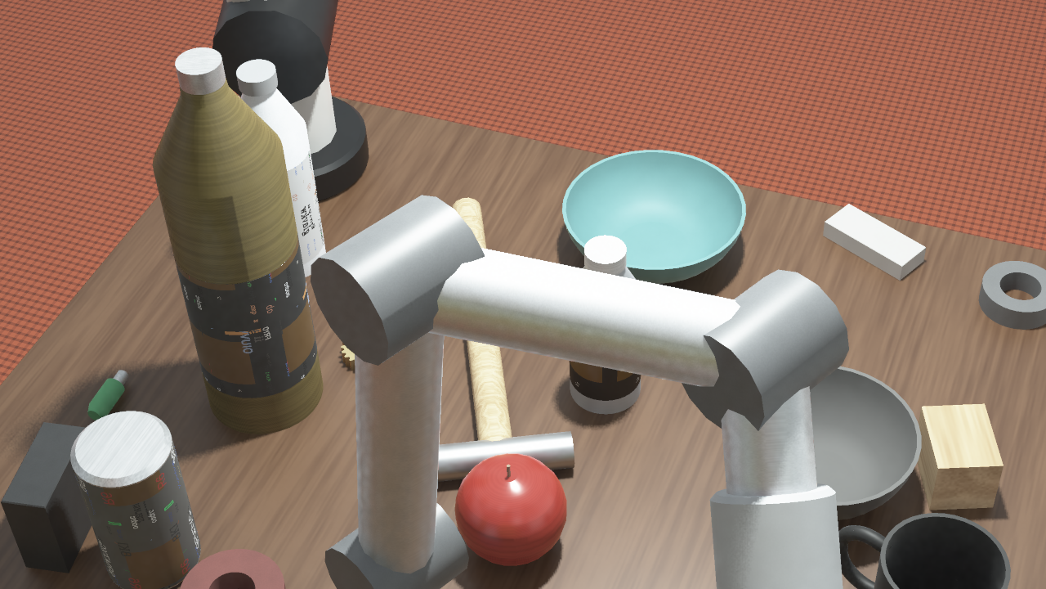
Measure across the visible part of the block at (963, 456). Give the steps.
Physical size ≈ 5.8 cm
Edge pixels: (918, 458), (999, 455)
Size in the image = √((999 − 918)² + (458 − 455)²) = 81 px
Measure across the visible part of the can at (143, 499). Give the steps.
Physical size ≈ 6.4 cm
Edge pixels: (90, 518), (184, 486)
Size in the image = √((184 − 90)² + (518 − 486)²) = 99 px
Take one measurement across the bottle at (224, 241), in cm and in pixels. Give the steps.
Physical size ≈ 8.6 cm
Edge pixels: (173, 253), (296, 226)
Size in the image = √((296 − 173)² + (253 − 226)²) = 126 px
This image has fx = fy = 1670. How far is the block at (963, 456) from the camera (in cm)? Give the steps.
Depth = focal length × physical size ÷ size in the image = 1670 × 5.8 ÷ 81 = 119.6 cm
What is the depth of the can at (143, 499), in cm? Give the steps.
Depth = focal length × physical size ÷ size in the image = 1670 × 6.4 ÷ 99 = 108.0 cm
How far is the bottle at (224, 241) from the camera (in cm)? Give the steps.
Depth = focal length × physical size ÷ size in the image = 1670 × 8.6 ÷ 126 = 114.0 cm
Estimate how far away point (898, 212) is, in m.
2.597
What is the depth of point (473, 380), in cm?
126.2
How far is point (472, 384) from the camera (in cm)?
126.3
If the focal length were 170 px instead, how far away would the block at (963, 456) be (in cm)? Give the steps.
Depth = focal length × physical size ÷ size in the image = 170 × 5.8 ÷ 81 = 12.2 cm
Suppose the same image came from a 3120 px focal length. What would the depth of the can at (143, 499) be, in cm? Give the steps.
Depth = focal length × physical size ÷ size in the image = 3120 × 6.4 ÷ 99 = 201.7 cm
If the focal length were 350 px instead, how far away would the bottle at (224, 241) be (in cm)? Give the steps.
Depth = focal length × physical size ÷ size in the image = 350 × 8.6 ÷ 126 = 23.9 cm
